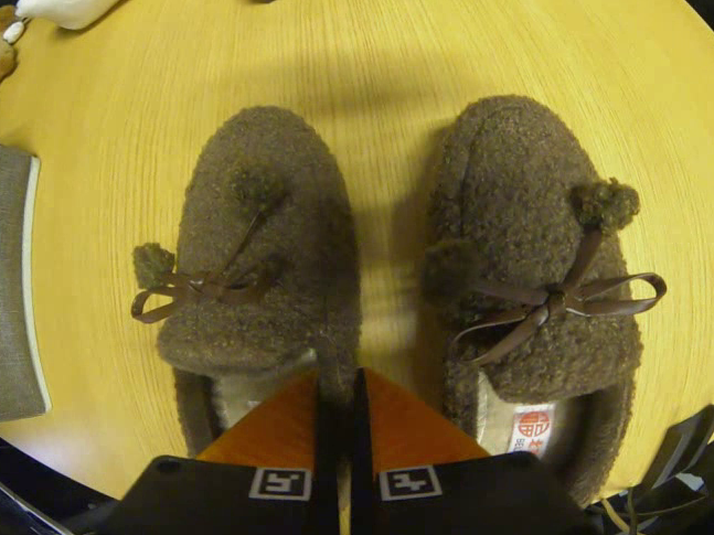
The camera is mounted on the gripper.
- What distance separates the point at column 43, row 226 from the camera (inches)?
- 9 inches
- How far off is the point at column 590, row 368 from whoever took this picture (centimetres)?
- 10 centimetres
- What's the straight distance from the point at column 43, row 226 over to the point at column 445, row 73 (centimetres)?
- 34 centimetres
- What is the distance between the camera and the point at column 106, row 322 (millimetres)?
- 209 millimetres
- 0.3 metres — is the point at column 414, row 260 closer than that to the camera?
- Yep
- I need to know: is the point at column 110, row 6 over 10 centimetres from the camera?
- Yep
